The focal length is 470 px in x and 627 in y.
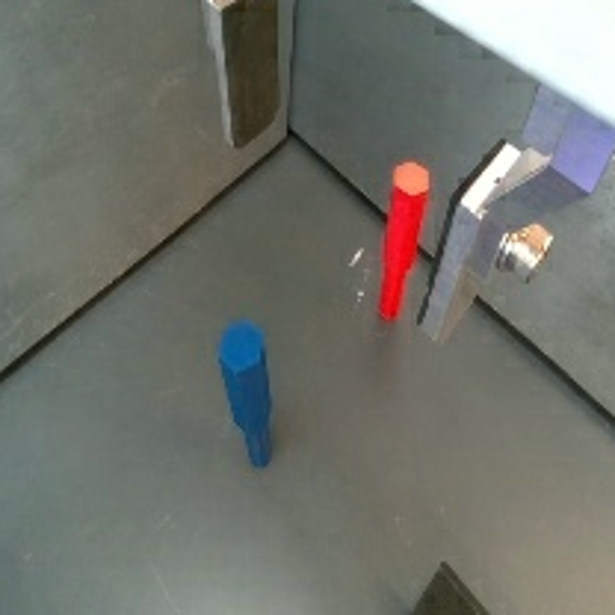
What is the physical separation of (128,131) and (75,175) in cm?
4.8

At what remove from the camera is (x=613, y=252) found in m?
0.300

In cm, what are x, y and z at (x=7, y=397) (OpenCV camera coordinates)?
(-20.9, 4.7, 32.1)

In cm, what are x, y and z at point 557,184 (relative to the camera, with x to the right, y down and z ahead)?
(5.1, -1.9, 9.3)

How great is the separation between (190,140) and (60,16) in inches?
4.39

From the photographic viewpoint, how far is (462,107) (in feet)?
1.075

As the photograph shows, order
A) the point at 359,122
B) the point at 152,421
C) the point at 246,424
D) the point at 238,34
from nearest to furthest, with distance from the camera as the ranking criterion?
the point at 238,34, the point at 246,424, the point at 152,421, the point at 359,122

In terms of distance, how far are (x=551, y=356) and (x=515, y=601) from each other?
129mm

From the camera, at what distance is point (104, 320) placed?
0.350 metres

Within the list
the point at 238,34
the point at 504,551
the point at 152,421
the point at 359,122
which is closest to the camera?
the point at 238,34

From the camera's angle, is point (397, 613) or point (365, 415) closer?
point (397, 613)

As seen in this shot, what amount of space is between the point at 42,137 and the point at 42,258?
0.065 m

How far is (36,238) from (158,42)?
0.147 metres

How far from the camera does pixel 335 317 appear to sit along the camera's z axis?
350 millimetres

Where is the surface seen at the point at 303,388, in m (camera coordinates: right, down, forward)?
(-0.003, 0.042, 0.323)

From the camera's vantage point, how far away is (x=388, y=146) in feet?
1.227

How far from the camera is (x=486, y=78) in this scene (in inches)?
12.16

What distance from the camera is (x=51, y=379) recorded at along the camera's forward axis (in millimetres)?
327

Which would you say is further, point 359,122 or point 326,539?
point 359,122

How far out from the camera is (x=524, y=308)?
1.100 feet

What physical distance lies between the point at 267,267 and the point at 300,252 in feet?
0.093

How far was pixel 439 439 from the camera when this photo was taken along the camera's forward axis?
1.005 feet

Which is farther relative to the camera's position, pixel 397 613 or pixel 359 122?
pixel 359 122
